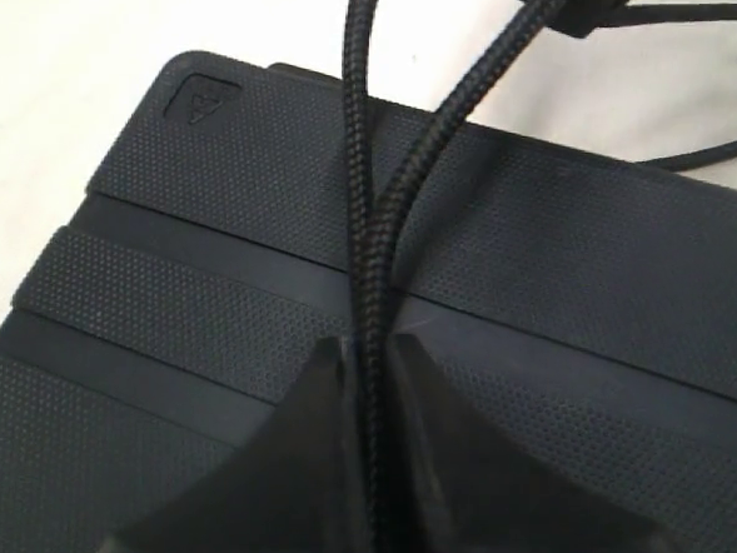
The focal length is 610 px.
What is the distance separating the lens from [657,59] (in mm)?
240

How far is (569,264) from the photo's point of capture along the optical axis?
0.430 ft

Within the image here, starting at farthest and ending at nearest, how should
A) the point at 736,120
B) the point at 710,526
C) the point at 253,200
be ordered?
the point at 736,120, the point at 253,200, the point at 710,526

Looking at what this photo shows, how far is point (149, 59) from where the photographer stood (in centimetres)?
26.7

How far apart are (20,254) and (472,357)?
0.187m

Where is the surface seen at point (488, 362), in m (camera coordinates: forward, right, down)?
(0.125, 0.024, 0.017)

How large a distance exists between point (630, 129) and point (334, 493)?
0.209 meters

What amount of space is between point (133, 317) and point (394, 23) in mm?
187

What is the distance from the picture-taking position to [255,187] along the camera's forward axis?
0.474 ft

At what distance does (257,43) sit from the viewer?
26.5cm

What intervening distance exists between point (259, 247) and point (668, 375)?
0.089 meters

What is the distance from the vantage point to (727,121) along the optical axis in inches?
9.05

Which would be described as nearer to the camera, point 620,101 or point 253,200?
point 253,200

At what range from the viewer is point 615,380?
4.82 inches

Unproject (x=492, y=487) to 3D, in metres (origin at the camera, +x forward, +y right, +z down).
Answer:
(0.066, 0.013, 0.022)

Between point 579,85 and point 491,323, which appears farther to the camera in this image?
point 579,85

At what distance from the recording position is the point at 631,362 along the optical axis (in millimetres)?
123

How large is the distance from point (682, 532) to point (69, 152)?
0.245 metres

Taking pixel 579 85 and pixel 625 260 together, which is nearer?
pixel 625 260

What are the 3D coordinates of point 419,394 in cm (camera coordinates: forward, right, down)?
(9.1, 0.7, 1.7)

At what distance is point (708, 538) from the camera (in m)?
0.112

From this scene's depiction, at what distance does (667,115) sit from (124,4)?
23.9cm

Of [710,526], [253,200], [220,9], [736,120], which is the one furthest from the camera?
[220,9]
